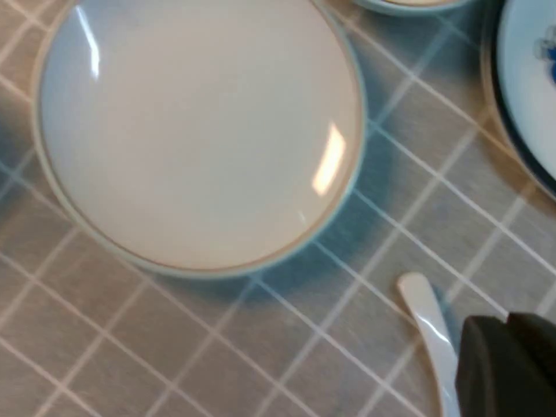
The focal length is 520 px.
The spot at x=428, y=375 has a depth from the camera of 30.5cm.
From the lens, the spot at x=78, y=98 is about 30.6cm away.
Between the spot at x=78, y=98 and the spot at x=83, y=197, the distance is 5.6cm.
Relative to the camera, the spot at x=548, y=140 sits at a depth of 31.0cm.
